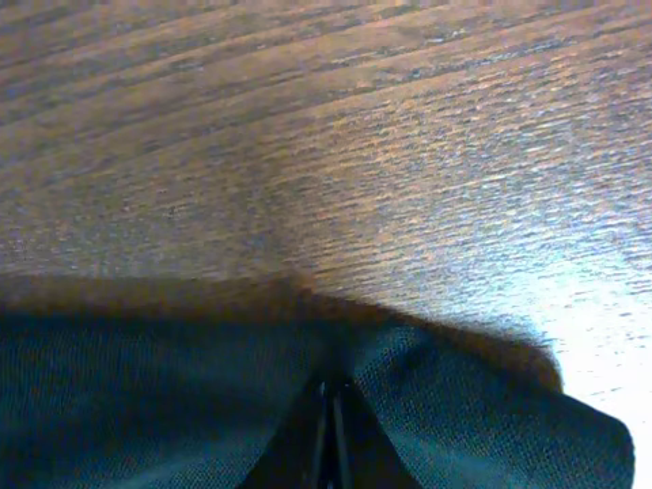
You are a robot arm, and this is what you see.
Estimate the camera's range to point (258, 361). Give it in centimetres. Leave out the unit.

9.5

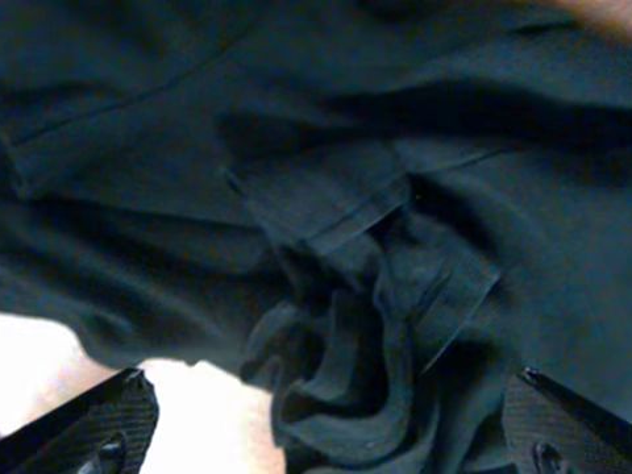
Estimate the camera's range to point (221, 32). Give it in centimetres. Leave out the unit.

16.5

